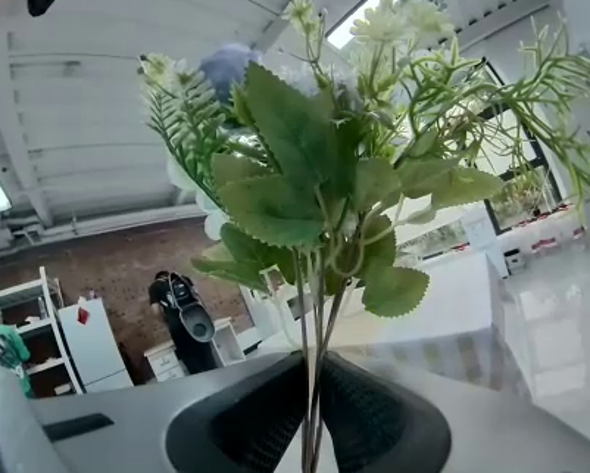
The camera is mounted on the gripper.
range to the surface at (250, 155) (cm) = 10.1
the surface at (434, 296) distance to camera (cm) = 56.0
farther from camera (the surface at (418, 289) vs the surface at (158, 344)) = surface at (158, 344)
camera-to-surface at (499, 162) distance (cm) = 205.1
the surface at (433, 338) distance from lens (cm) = 36.4
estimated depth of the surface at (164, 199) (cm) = 339.1
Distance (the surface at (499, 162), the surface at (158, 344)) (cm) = 509.3
